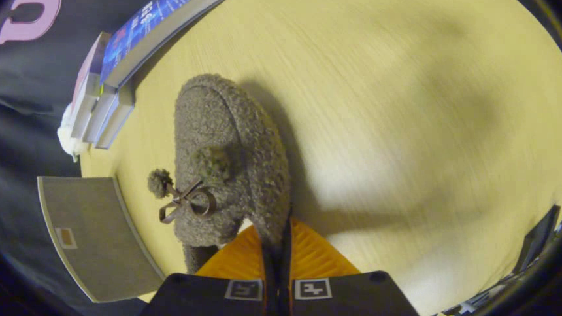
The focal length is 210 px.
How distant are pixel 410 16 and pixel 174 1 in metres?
0.32

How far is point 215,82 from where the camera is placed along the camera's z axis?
0.468 feet

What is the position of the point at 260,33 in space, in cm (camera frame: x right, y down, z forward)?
(-2.2, -15.4, 19.6)

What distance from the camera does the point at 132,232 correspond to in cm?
30.0

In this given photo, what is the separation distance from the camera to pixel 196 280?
0.230 ft

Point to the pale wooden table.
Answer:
(412, 81)

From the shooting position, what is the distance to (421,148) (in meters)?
0.14

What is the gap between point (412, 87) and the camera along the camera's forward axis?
0.452ft

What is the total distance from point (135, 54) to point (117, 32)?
18.8cm

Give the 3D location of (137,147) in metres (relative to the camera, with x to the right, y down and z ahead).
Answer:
(-0.232, -0.015, 0.292)

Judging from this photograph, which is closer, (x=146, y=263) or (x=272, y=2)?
(x=272, y=2)

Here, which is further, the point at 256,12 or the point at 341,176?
the point at 256,12

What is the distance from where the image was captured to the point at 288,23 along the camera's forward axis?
0.18m

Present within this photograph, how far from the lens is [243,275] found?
0.09m

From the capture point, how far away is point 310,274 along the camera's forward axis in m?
0.09

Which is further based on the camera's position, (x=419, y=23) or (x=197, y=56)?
(x=197, y=56)

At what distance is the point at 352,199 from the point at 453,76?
145 mm

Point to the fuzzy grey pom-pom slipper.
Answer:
(226, 159)

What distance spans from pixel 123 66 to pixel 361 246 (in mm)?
411
